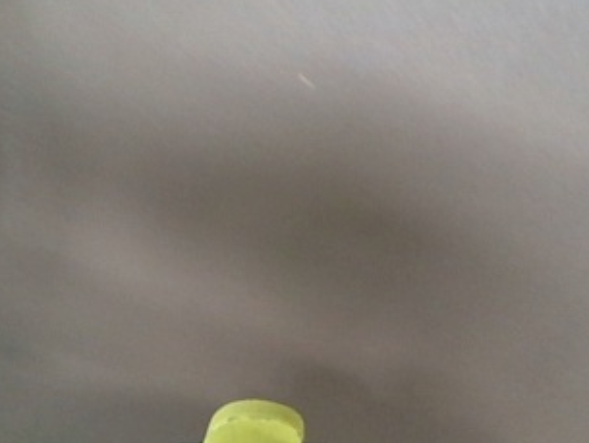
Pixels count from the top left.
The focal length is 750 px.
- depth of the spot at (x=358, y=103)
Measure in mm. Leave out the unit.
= 192
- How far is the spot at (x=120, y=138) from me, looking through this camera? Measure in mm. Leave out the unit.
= 199
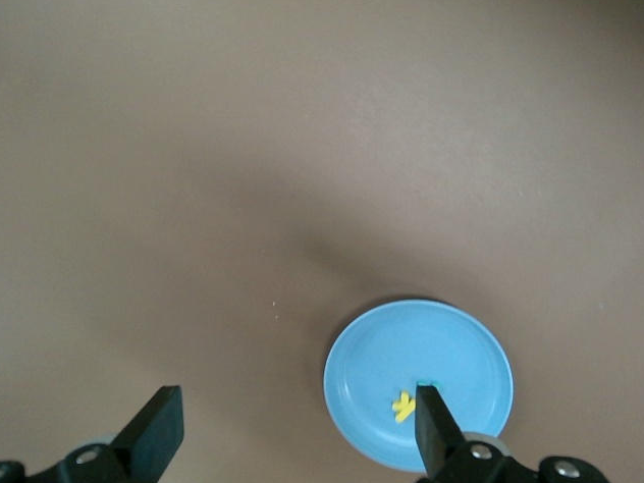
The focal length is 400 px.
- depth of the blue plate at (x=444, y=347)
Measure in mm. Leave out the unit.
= 423
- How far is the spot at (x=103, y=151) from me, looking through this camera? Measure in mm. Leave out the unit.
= 459
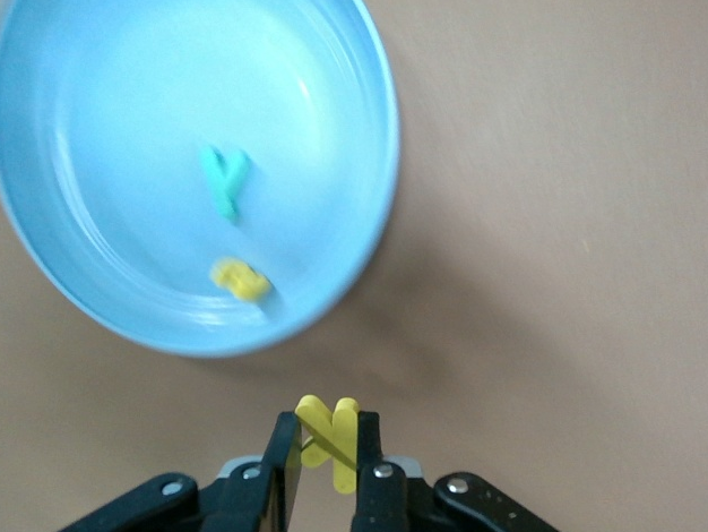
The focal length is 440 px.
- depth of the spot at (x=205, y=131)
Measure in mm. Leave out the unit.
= 212
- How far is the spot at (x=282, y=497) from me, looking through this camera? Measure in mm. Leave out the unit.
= 126
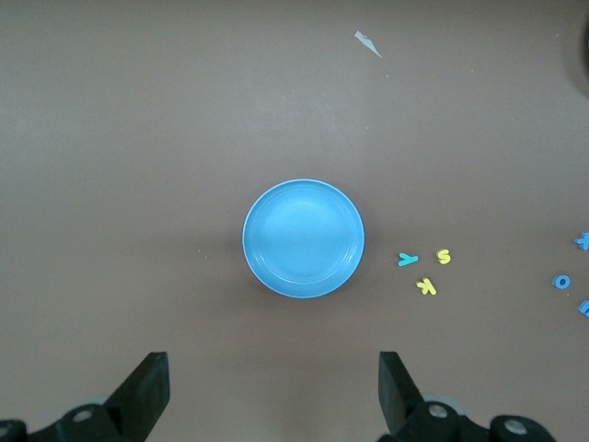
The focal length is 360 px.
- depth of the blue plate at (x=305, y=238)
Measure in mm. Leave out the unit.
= 600
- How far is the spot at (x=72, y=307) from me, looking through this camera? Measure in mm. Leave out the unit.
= 627
